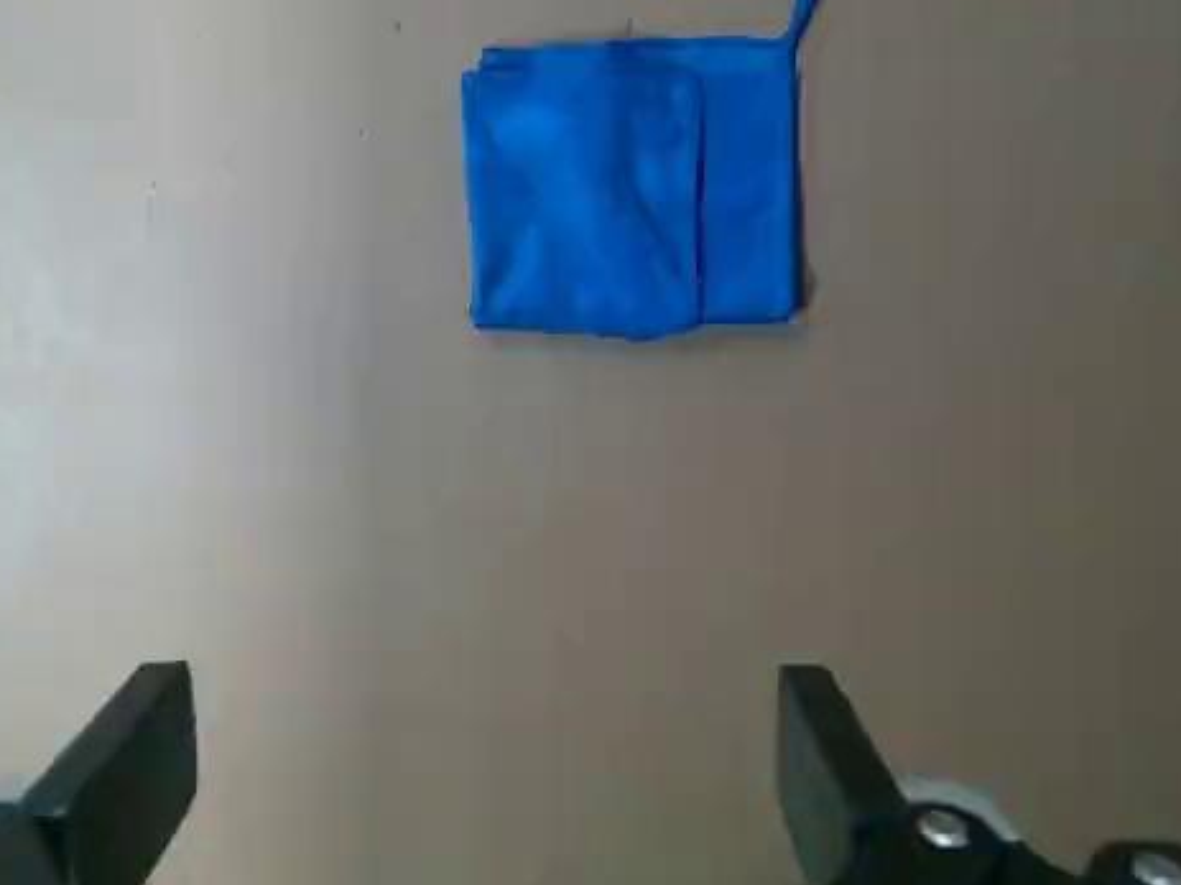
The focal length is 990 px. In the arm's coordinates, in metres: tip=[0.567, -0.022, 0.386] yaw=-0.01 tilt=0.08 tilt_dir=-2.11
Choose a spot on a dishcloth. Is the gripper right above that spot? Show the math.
Dishcloth: at (638, 187)
Spot straight below the gripper: (561, 303)
Error right in the picture: about 0.039 m
Error up in the picture: about 0.059 m
Picture right, in the arm's axes = (cos(yaw), sin(yaw)) = (cos(-0.01), sin(-0.01)) = (1.000, -0.010)
Picture up, in the arm's axes = (-sin(yaw), cos(yaw)) = (0.010, 1.000)
Move = error right * picture right + error up * picture up = 0.039 * (1.000, -0.010) + 0.059 * (0.010, 1.000) = (0.040, 0.059) m
New position = tip + move = (0.567, -0.022) + (0.040, 0.059) = (0.607, 0.037) m
Length of the move = sqrt(0.040^2 + 0.059^2) = 0.071 m
Lined up (within 0.02 m)? 0.071 >= 0.02, so no
